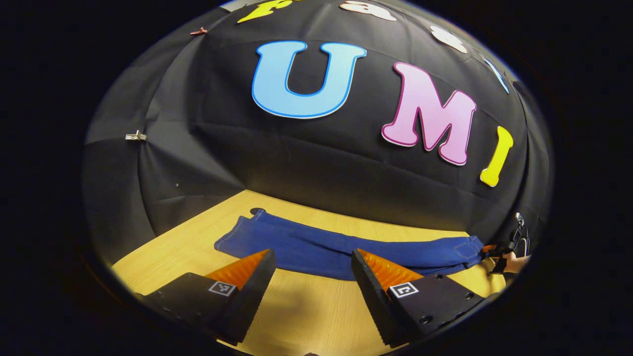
[request] I want the depth gap: how far behind the spot at x=374, y=110 is the spot at x=351, y=144?
[reply] That's about 0.059 m.
[request] I need to know: is the spot at x=327, y=205 nearer the camera than the spot at x=399, y=167 is? Yes or no?
[reply] no
[request] From the camera, how far is the spot at x=278, y=105?
[reply] It's roughly 0.381 m from the lens.
[request] Tell me which of the spot at x=284, y=87 and the spot at x=226, y=127 sits nearer to the lens.
[reply] Pretty sure it's the spot at x=284, y=87.
[request] Next, the distance between the spot at x=374, y=110 and the spot at x=399, y=167.
[reply] About 0.198 m.
[request] Any idea how far the spot at x=284, y=87 is from the spot at x=351, y=144?
[reply] Just about 0.260 m.
[request] what's the real distance the spot at x=278, y=105 to the spot at x=327, y=205
[reply] Roughly 0.411 m.
